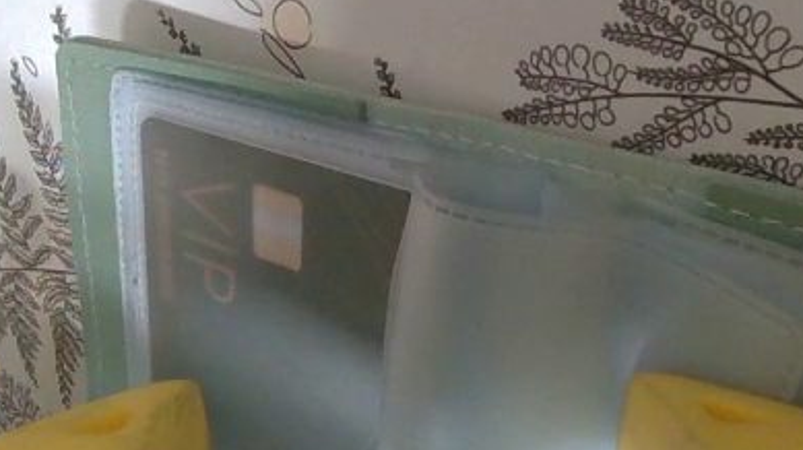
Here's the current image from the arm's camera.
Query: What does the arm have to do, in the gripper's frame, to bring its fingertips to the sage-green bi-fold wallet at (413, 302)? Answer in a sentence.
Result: For the jaws to reach the sage-green bi-fold wallet at (413, 302), they need to travel 0.000 meters to the left, 0.010 meters up and 0.008 meters forward.
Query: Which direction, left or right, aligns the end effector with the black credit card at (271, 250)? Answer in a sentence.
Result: With respect to the fingers, the black credit card at (271, 250) is located on the left.
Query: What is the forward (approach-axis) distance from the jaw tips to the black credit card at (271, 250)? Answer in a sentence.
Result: Only counting the approach direction, the black credit card at (271, 250) is forward of the fingertip plane by 0.023 meters.
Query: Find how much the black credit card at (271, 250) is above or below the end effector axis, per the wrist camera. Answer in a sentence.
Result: In the end effector frame, the vertical misalignment between the approach axis and the black credit card at (271, 250) is 0.007 meters up.
